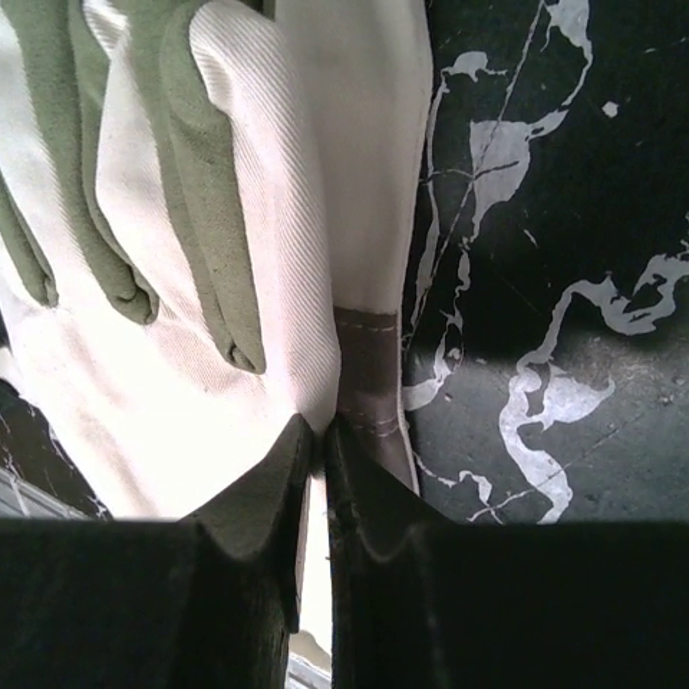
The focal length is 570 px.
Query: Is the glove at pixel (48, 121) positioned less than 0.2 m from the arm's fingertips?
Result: yes
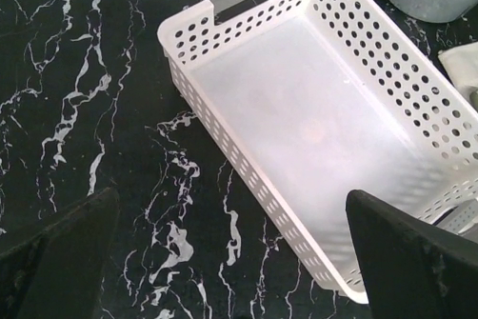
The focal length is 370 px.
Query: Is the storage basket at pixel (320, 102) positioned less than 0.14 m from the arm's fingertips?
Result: no
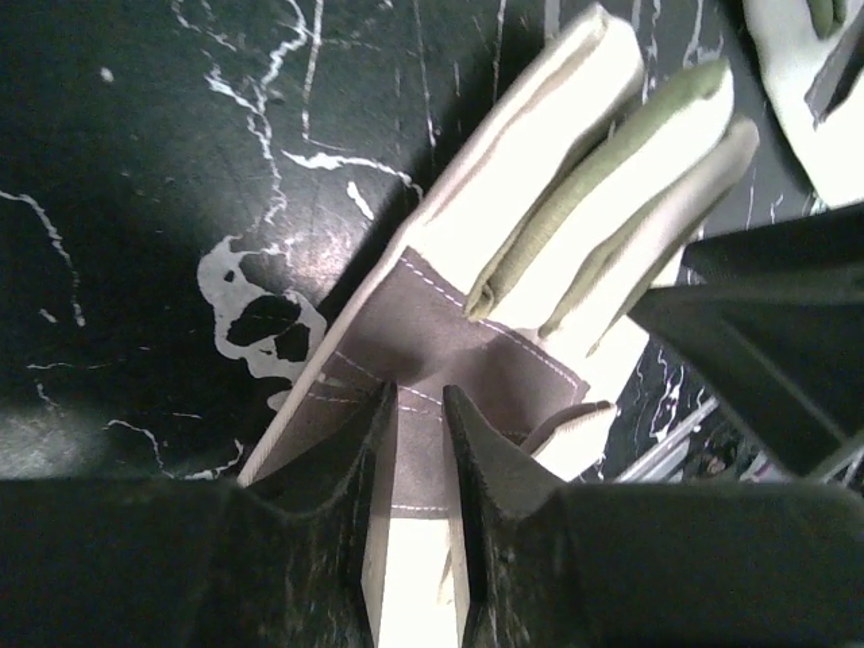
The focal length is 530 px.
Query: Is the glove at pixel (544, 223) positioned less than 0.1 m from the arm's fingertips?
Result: yes
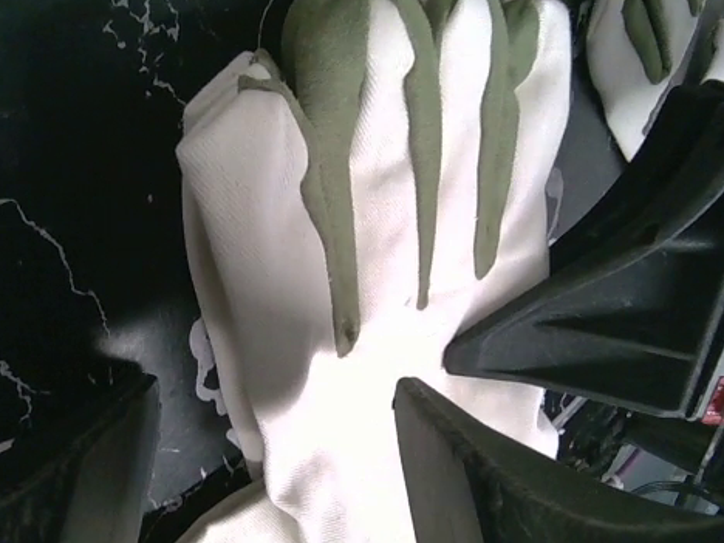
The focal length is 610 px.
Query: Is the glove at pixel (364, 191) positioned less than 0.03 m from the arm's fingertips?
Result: no
